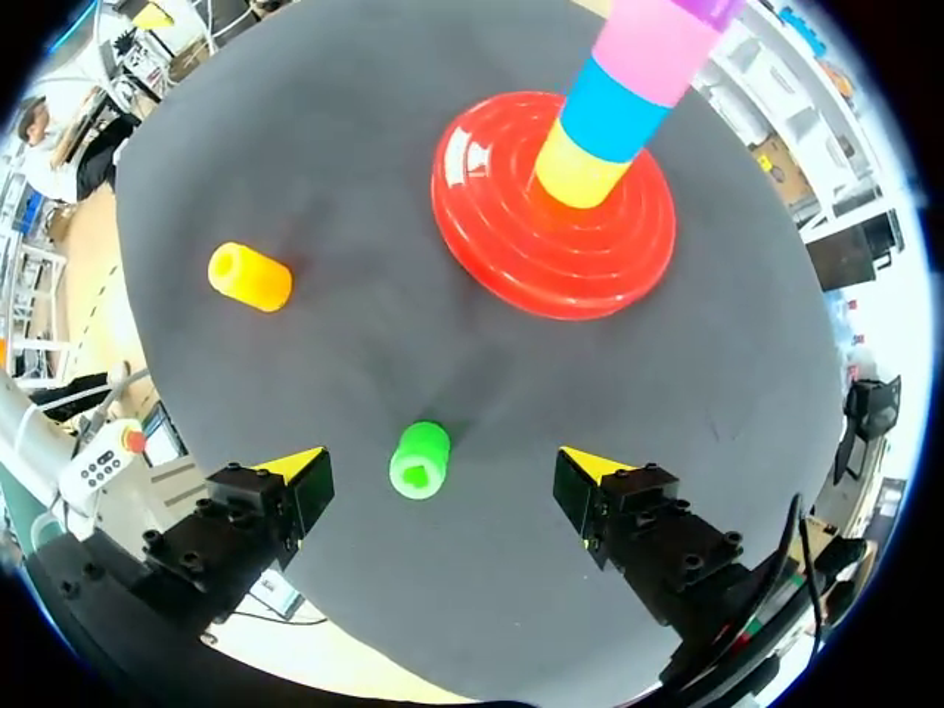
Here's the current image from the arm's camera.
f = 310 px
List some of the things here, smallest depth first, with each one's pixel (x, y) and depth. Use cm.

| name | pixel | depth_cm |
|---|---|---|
| green plastic cylinder | [418, 466] | 12.5 |
| orange plastic cylinder | [241, 273] | 13.2 |
| red round base | [545, 257] | 15.5 |

